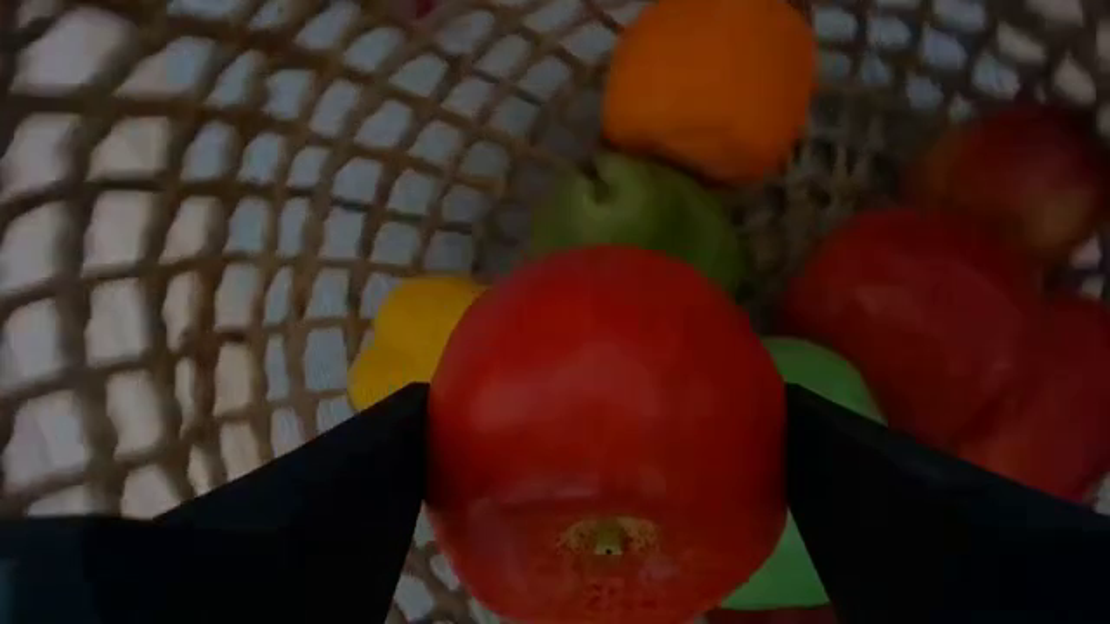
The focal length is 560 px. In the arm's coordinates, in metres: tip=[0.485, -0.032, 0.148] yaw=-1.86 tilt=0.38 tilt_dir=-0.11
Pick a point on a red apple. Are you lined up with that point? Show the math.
Red apple: at (604, 432)
Going straight down, the gripper lands at: (610, 415)
Error right in the picture ≈ -0.001 m
Error up in the picture ≈ -0.001 m
Picture right, in the arm's axes = (cos(yaw), sin(yaw)) = (cos(-1.86), sin(-1.86)) = (-0.285, -0.958)
Picture up, in the arm's axes = (-sin(yaw), cos(yaw)) = (0.958, -0.285)
Move = error right * picture right + error up * picture up = -0.001 * (-0.285, -0.958) + (-0.001) * (0.958, -0.285) = (-0.001, 0.001) m
Goal = tip + move = (0.485, -0.032) + (-0.001, 0.001) = (0.484, -0.031) m
Length of the move = sqrt((-0.001)^2 + 0.001^2) = 0.001 m
Lined up (within 0.02 m)? 0.001 < 0.02, so yes
